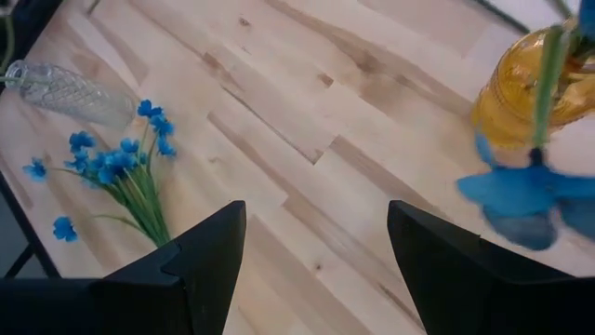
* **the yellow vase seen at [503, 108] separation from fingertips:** 18 cm
